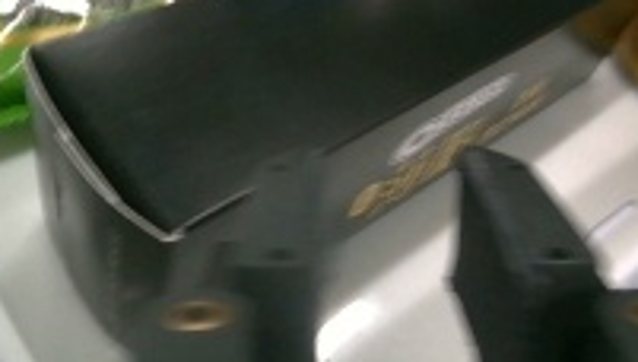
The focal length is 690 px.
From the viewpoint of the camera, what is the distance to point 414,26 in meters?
0.156

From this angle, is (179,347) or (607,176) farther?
(607,176)

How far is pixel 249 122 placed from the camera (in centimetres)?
12.8

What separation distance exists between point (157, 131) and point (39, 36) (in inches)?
3.00

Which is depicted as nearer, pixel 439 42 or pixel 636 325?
pixel 636 325

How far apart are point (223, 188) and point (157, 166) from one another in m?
0.018

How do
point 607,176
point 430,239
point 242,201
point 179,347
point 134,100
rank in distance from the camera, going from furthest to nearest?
point 607,176
point 430,239
point 134,100
point 242,201
point 179,347

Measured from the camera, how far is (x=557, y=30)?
0.565 ft

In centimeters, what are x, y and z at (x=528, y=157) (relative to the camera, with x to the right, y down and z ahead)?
(6.6, -0.8, 21.8)

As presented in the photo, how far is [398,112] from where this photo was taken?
13.9cm

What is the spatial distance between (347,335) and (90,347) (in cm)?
6.0

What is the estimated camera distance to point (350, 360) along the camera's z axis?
165 millimetres

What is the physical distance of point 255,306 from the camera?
77mm

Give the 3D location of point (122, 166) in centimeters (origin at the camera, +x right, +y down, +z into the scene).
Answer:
(-3.3, -0.2, 11.7)

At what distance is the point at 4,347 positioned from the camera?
0.382 feet

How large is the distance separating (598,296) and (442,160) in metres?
0.112

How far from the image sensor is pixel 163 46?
5.28 inches

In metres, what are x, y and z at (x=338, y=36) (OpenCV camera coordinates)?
(0.004, -0.031, 0.148)

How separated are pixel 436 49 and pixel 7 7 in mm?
110

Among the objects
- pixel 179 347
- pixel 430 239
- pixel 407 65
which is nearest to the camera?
pixel 179 347

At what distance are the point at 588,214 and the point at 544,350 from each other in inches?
5.69

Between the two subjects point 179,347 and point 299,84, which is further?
point 299,84

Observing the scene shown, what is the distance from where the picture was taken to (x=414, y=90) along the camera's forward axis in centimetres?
14.3
